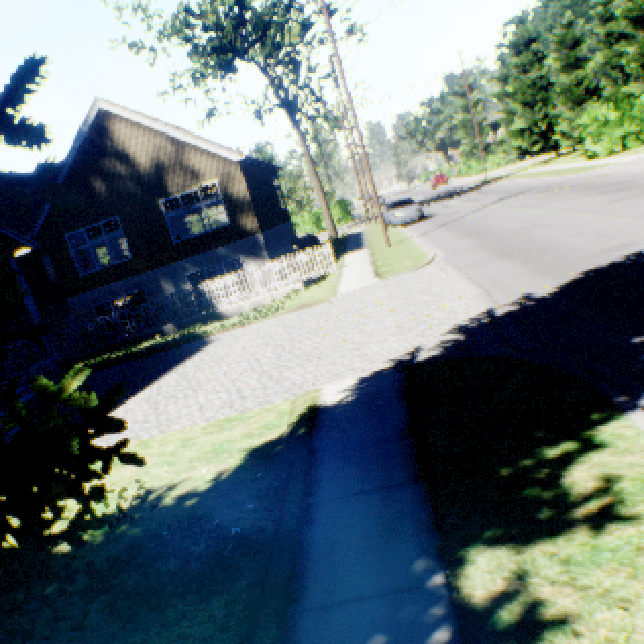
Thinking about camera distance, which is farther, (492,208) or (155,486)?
(492,208)

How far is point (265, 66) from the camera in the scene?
163 ft

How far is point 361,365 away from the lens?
37.4ft

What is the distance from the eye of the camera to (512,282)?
14748 millimetres

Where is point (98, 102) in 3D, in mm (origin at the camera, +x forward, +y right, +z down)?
(29022, -10023, -9605)

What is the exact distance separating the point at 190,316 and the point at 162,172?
22.0 feet

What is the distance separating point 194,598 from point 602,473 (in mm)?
3568

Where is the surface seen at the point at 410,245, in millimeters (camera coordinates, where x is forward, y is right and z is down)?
(28290, 3480, -3036)

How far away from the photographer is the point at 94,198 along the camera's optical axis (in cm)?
3019

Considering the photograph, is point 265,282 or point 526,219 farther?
point 265,282

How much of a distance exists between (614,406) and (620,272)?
6627 millimetres

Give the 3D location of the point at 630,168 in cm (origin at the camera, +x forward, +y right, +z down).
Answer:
(3143, 1321, -651)

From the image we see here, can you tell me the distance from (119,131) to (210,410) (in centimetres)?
2188

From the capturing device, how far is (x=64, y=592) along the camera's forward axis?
20.1 ft

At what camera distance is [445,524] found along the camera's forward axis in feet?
17.6

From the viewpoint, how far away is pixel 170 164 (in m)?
29.8

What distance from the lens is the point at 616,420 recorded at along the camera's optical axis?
6438 mm

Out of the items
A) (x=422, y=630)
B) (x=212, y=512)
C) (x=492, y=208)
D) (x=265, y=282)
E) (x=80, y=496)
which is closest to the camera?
(x=80, y=496)

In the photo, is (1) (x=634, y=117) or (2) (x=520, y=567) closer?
(2) (x=520, y=567)

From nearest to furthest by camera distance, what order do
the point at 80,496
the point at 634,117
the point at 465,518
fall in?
the point at 80,496, the point at 465,518, the point at 634,117

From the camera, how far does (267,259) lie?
30.4 m

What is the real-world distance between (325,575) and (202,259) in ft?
87.0

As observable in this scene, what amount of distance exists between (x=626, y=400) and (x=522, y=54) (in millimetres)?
61003
